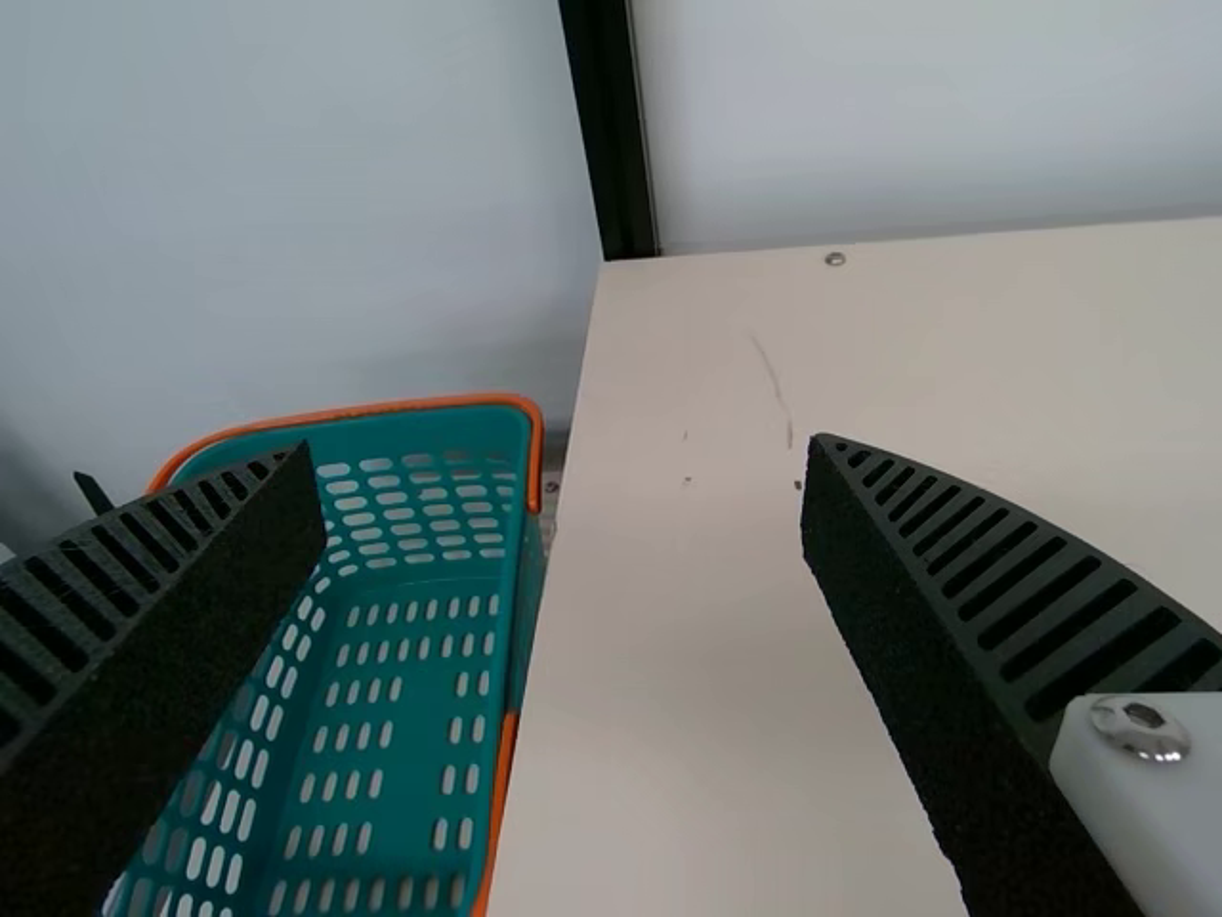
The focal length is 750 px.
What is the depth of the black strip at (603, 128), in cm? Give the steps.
True span ≈ 4.0 cm
Endpoints: (583, 131), (642, 123)
Apparent span = √((642 - 583)² + (131 - 123)²) = 60 px
Depth = focal length · true span / apparent span = 750 · 4.0 / 60 = 50.0 cm
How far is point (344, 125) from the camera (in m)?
0.55
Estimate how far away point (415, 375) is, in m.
0.73
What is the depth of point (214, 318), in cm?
69.1
